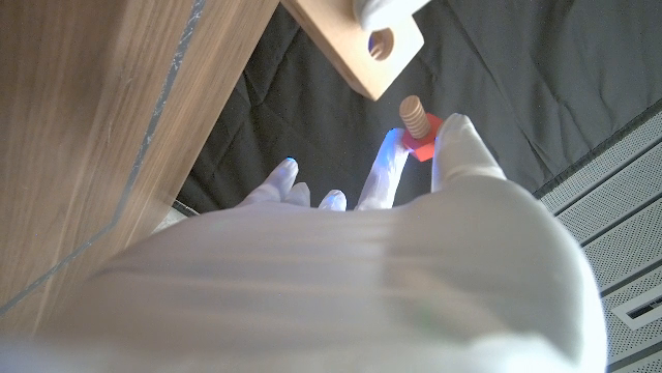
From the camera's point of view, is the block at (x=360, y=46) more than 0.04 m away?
yes
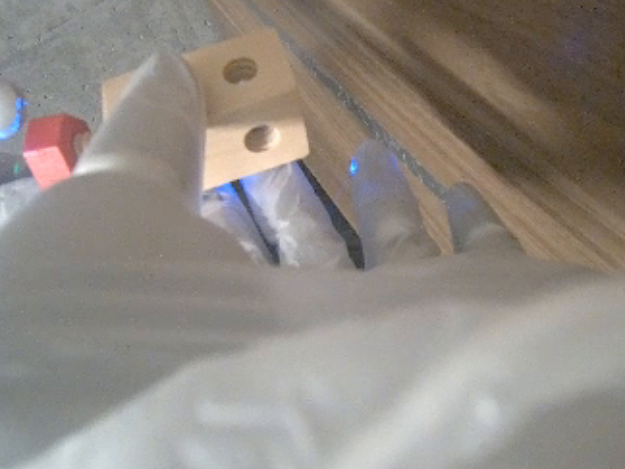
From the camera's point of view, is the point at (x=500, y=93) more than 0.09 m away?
yes
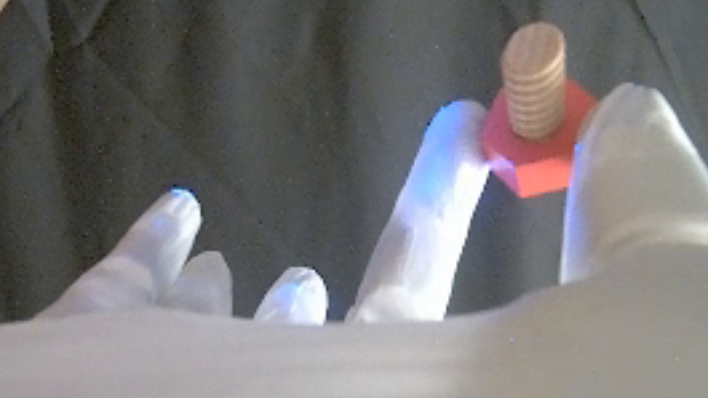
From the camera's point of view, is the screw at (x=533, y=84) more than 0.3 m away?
no
